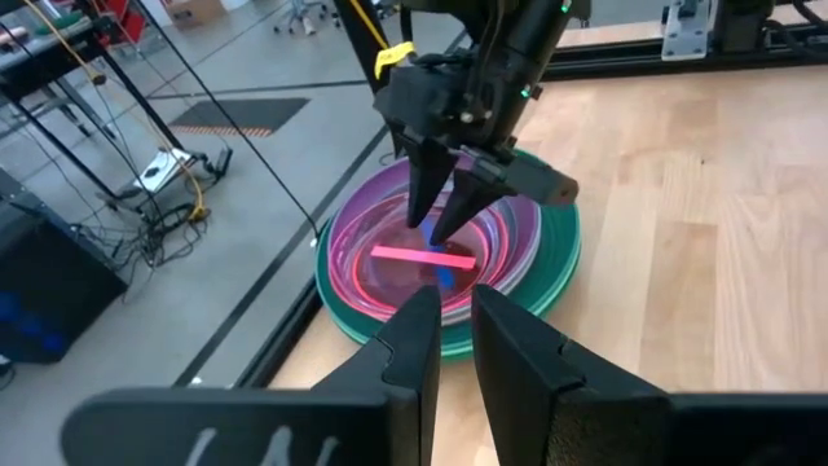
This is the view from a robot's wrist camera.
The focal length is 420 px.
> On which side, left or right, of the fingers is the top pink plate at x=388, y=272?
Left
> Along the approach axis only, how far from the fingertips to the top pink plate at x=388, y=272? Round it.
0.24 meters
